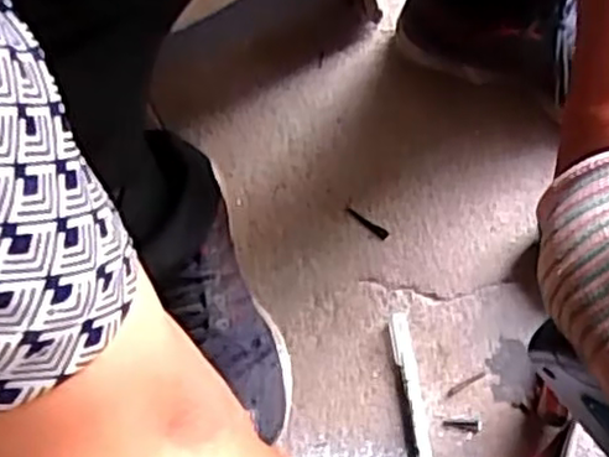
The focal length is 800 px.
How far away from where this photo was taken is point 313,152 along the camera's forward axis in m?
0.76

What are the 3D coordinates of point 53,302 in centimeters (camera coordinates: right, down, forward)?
(-5.8, 1.9, 20.9)

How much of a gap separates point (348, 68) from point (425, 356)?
11.78 inches

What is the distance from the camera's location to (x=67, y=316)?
0.21 metres

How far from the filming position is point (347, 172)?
0.74 meters

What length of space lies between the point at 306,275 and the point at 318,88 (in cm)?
19.2

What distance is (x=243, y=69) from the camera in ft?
2.61

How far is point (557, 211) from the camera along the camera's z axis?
292 millimetres

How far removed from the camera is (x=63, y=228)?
21.0 centimetres

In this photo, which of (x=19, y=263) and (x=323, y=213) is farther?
(x=323, y=213)

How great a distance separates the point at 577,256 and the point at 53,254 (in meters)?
0.17

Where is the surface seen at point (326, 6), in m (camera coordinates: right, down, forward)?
(0.028, -0.219, 0.817)

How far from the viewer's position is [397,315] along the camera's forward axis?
66.6 cm

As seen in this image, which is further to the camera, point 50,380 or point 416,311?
point 416,311

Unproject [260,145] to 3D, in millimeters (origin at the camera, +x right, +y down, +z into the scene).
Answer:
(-35, -76, 767)

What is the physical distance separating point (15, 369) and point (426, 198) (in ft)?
1.78

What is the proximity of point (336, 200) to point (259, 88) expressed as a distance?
13.9cm

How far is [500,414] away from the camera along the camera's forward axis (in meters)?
0.62

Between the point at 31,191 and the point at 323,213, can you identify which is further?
the point at 323,213

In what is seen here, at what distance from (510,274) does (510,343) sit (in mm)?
63

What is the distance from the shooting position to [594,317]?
0.839ft
